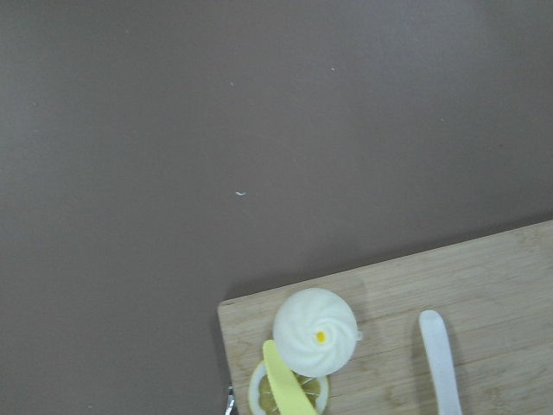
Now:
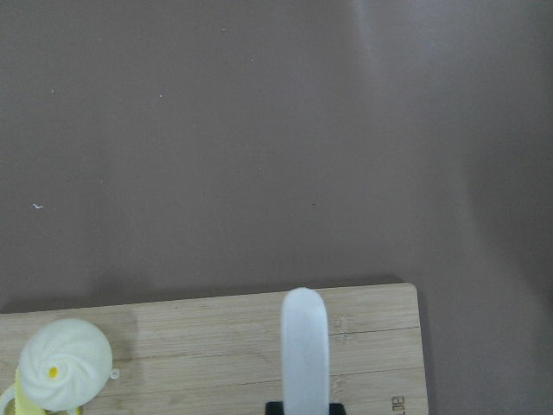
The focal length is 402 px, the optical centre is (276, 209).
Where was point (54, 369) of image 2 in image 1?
[320, 334]
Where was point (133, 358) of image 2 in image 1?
[367, 319]
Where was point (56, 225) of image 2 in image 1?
[260, 207]
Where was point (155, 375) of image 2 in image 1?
[391, 333]
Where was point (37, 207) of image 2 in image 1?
[240, 194]
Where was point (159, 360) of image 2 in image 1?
[392, 317]
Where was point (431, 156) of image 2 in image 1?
out of view
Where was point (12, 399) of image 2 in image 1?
[264, 376]
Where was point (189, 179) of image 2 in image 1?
[375, 142]
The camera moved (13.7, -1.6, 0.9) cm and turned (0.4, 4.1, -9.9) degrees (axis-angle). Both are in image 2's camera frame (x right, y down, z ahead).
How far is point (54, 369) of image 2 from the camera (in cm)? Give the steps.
Match in image 1: (320, 334)
Lens distortion: small
Without the rotation = (320, 334) rotated by (-0.4, -4.1, 9.9) degrees = (269, 340)
Disparity in x = 269 - 54 = 215 px
Pixels from centre = 269 - 276 = -7 px
Depth = (focal length · move right - pixels from centre · move ahead) / disparity = (402 · 13.7 - (-7) · 0.9) / 215 = (5507.4 - (-6.3)) / 215 = 5513.7 / 215 = 25.6 cm
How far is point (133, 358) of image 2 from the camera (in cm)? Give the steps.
Match in image 1: (367, 319)
Lens distortion: small
Without the rotation = (367, 319) rotated by (-0.4, -4.1, 9.9) degrees = (317, 332)
Disparity in x = 317 - 133 = 184 px
Pixels from centre = 317 - 276 = 41 px
Depth = (focal length · move right - pixels from centre · move ahead) / disparity = (402 · 13.7 - 41 · 0.9) / 184 = (5507.4 - 36.9) / 184 = 5470.5 / 184 = 29.7 cm
